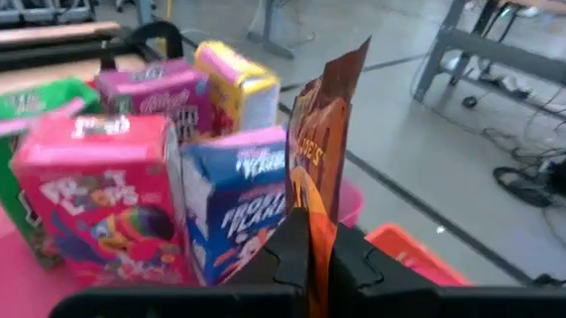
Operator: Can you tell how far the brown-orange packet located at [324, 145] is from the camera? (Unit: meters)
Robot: Approximately 0.094 m.
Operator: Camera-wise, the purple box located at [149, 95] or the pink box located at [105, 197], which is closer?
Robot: The pink box is closer to the camera.
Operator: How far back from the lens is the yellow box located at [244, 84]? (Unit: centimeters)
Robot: That's 23.4 cm.
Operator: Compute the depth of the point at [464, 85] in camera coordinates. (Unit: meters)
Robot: Approximately 2.758 m.
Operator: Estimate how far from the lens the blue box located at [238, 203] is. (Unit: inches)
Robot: About 6.5 in from the camera.
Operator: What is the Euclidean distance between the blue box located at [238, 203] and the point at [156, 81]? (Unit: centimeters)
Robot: 12.0 cm
